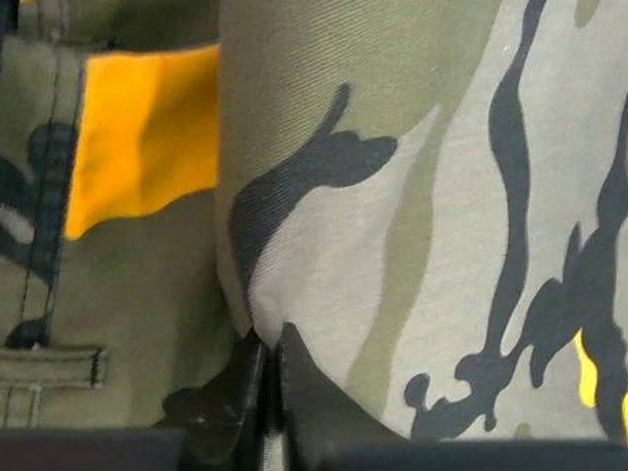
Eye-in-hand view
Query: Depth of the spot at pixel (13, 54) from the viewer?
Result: Around 12.0 cm.
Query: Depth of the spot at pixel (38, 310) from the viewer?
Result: Around 13.5 cm.
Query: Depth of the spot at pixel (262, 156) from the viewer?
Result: Around 13.7 cm.
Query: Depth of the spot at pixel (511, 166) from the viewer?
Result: Around 20.4 cm.
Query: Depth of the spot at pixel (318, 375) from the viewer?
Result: Around 10.4 cm.
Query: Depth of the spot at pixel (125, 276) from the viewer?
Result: Around 14.5 cm.
